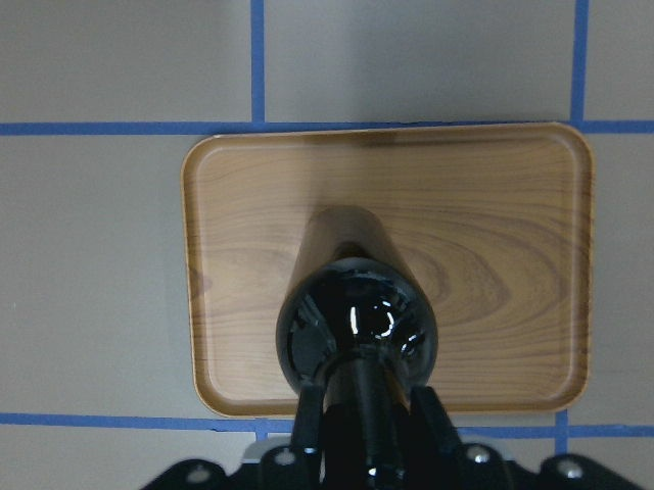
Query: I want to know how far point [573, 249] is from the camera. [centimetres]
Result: The camera is 36.6 centimetres from point [573, 249].
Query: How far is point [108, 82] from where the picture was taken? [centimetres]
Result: The depth is 37.0 centimetres.
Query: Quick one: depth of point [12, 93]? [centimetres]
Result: It's roughly 37.3 centimetres from the lens.
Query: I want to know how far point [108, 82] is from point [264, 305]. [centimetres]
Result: About 21.4 centimetres.
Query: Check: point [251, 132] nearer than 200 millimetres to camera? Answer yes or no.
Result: no
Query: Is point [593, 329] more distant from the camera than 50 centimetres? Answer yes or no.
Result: no
